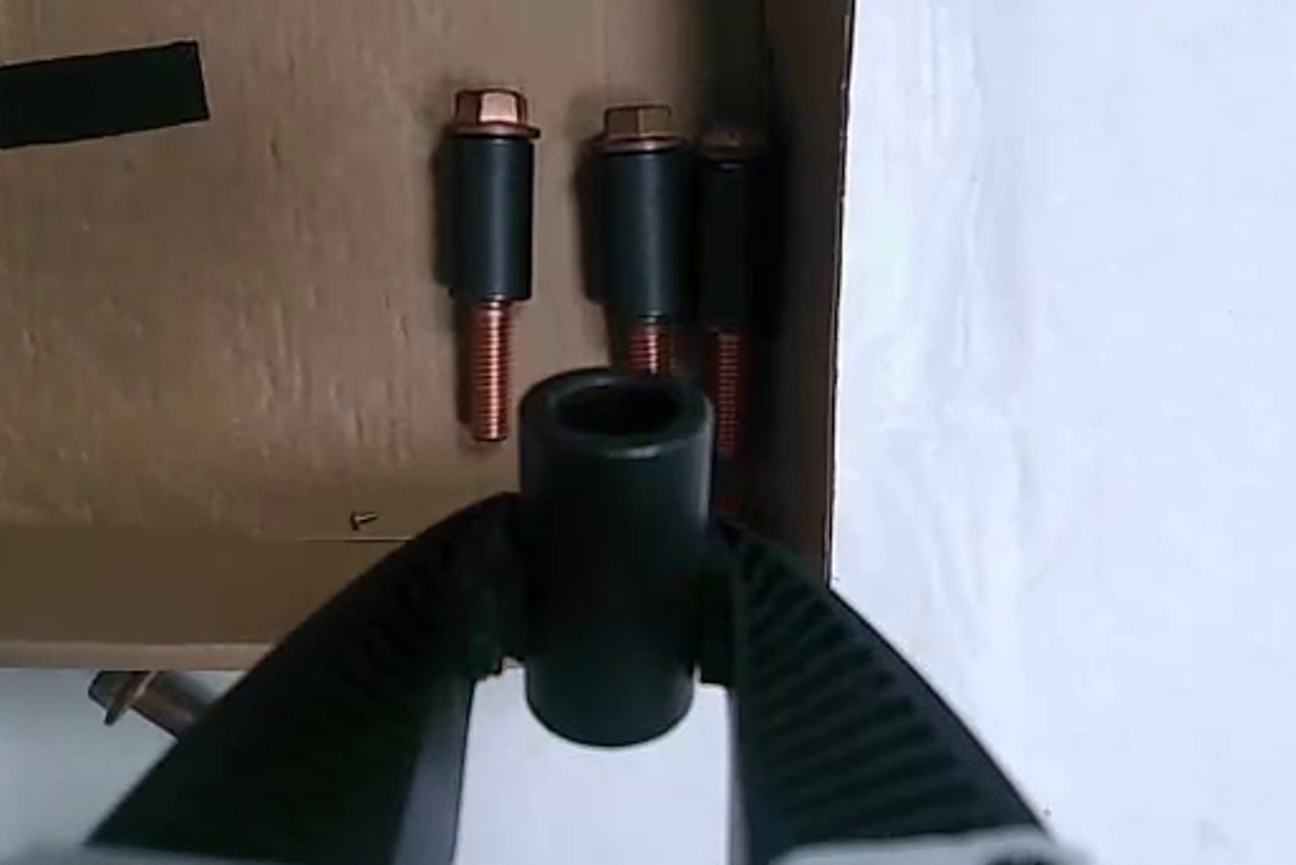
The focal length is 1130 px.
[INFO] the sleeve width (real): 0.02 m
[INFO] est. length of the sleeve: 0.04 m
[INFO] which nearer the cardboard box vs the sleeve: the sleeve
